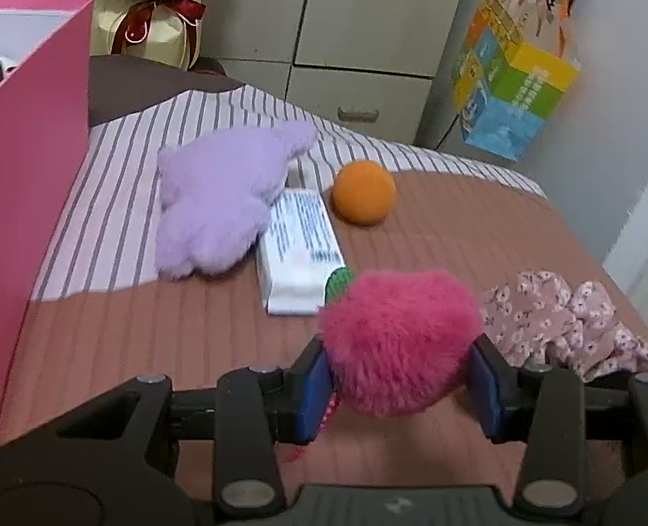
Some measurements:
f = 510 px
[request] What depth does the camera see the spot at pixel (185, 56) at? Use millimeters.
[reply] 738 millimeters
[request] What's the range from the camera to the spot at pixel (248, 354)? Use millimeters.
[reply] 228 millimeters
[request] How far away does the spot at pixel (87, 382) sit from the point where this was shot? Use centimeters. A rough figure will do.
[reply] 20 centimeters
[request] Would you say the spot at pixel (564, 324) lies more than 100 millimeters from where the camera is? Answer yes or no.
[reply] yes
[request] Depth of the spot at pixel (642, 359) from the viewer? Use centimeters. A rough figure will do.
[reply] 18 centimeters
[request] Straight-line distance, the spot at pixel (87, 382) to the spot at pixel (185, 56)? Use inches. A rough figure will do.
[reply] 26 inches
